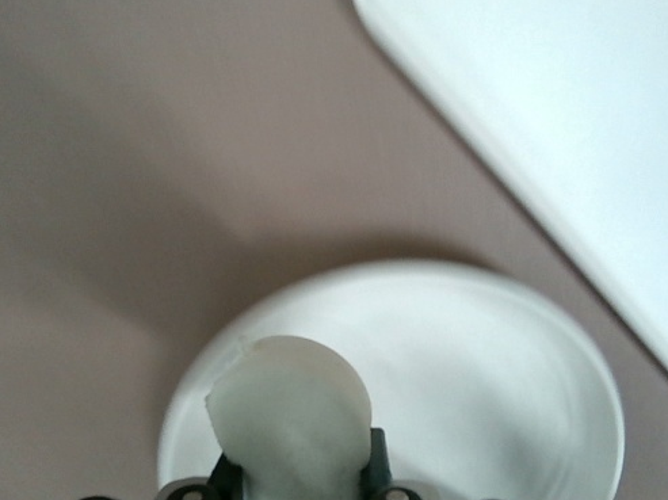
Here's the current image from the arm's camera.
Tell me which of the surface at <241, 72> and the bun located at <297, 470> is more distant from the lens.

the surface at <241, 72>

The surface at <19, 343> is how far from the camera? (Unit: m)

0.212 m

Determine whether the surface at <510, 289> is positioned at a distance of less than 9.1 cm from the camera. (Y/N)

N

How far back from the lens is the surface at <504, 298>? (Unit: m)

0.216 m

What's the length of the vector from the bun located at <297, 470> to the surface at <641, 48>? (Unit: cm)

18.7 cm

